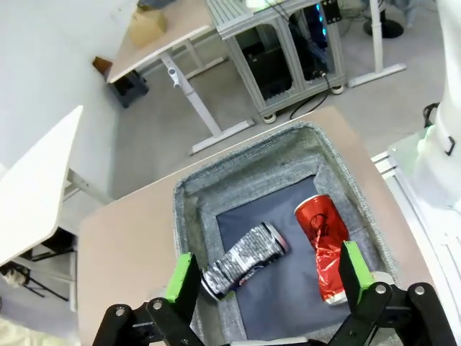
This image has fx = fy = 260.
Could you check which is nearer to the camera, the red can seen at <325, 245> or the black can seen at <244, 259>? red can
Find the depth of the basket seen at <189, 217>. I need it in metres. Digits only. 0.37
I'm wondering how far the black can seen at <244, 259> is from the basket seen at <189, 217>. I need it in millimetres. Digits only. 105
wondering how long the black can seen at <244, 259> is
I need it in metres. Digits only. 0.12
